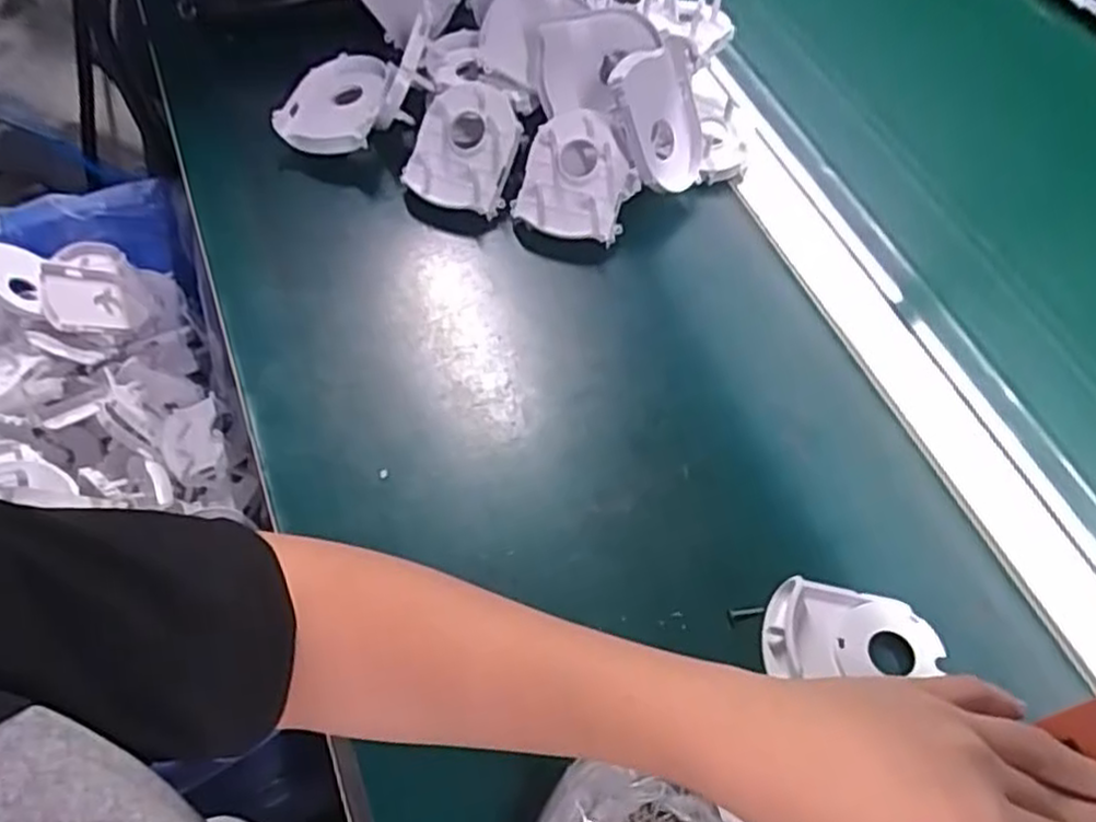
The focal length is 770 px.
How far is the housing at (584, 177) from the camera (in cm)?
50.1
